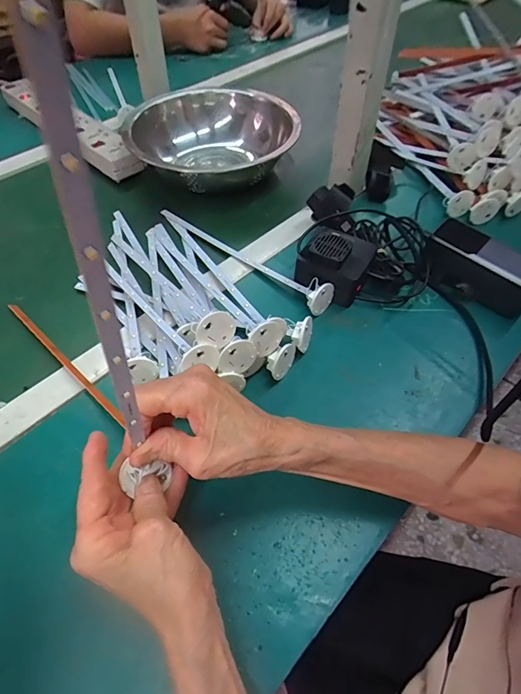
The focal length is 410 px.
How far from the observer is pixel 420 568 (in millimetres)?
462

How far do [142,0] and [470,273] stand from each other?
0.669 metres

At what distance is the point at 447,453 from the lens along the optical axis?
320 mm

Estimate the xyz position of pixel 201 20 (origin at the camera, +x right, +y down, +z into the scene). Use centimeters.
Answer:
(-13.5, -74.9, 94.4)

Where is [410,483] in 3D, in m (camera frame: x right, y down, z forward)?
(0.113, 0.103, 0.312)

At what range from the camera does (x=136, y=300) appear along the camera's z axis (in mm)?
465

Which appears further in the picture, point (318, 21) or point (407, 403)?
point (318, 21)

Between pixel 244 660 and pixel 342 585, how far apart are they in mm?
88

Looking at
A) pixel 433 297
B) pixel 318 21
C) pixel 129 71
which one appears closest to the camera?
pixel 433 297

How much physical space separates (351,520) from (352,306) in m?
0.243

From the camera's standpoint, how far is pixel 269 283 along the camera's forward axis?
519 mm

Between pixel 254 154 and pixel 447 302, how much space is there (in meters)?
0.414

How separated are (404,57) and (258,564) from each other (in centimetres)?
85.8

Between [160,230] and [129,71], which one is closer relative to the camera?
[160,230]

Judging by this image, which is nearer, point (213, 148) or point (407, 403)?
point (407, 403)

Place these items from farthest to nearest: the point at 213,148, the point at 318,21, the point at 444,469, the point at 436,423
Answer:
the point at 318,21 → the point at 213,148 → the point at 436,423 → the point at 444,469

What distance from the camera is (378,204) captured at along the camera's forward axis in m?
0.616

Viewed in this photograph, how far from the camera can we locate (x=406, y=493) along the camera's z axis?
31.7 centimetres

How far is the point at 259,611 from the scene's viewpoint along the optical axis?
0.305 m

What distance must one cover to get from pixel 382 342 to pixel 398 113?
51.8cm

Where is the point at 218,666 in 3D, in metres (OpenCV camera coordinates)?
(-0.025, 0.188, 0.243)

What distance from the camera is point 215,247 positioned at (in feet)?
1.821

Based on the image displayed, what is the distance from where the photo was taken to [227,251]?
1.784 ft
